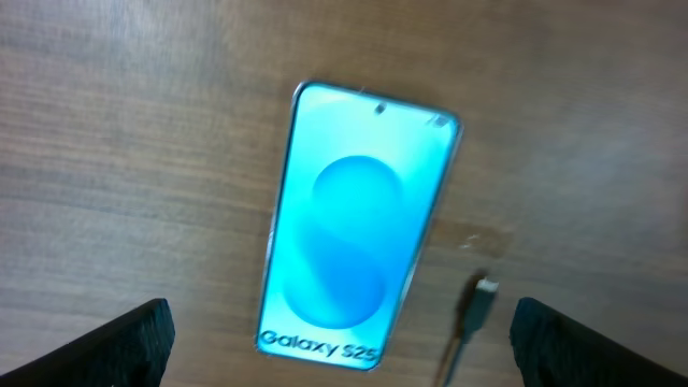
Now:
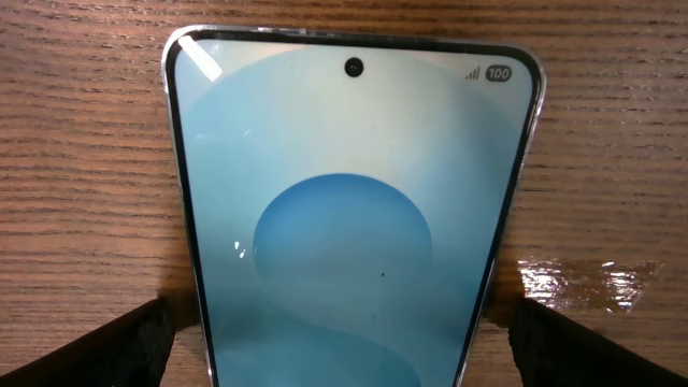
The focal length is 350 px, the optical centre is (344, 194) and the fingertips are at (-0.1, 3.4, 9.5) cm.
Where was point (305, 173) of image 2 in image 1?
[348, 155]
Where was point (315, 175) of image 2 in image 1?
[352, 157]
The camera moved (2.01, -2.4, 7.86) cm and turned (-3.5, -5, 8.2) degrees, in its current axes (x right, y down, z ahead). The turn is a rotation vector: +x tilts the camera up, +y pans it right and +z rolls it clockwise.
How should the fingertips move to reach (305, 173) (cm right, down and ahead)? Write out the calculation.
Same point in image 1: (348, 155)
Lens distortion: small
Corrected for the turn = (348, 155) rotated by (3.5, 5, -8.2) degrees = (371, 131)
Parallax in x = 371 - 305 = 66 px
Pixels from centre = 371 - 344 = 27 px
Depth = (focal length * move right - pixels from centre * move ahead) / parallax = (350 * 2.01 - 27 * 7.86) / 66 = (703.5 - 212.22) / 66 = 491.28 / 66 = 7.4 cm
Right of the camera = (x - centre x) * depth / focal length = (305 - 344) * 7.4 / 350 = -0.8 cm
Down from the camera = (y - centre y) * depth / focal length = (173 - 194) * 7.4 / 350 = -0.4 cm
From the fingertips = (right, down, depth) - fingertips = (-0.8, -0.4, 7.4) - (-0.1, 3.4, 9.5) = (-0.7, -3.8, -2.1) cm
If I closed now, would that point be between the fingertips? no
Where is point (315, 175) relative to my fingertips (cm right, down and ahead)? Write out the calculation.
Same point in image 1: (352, 157)
Lens distortion: small
Corrected for the turn = (352, 157) rotated by (3.5, 5, -8.2) degrees = (376, 132)
Parallax in x = 376 - 315 = 61 px
Pixels from centre = 376 - 344 = 32 px
Depth = (focal length * move right - pixels from centre * move ahead) / parallax = (350 * 2.01 - 32 * 7.86) / 61 = (703.5 - 251.52) / 61 = 451.98 / 61 = 7.4 cm
Right of the camera = (x - centre x) * depth / focal length = (315 - 344) * 7.4 / 350 = -0.6 cm
Down from the camera = (y - centre y) * depth / focal length = (175 - 194) * 7.4 / 350 = -0.4 cm
From the fingertips = (right, down, depth) - fingertips = (-0.6, -0.4, 7.4) - (-0.1, 3.4, 9.5) = (-0.5, -3.8, -2.1) cm
If I closed now, would that point be between the fingertips? no
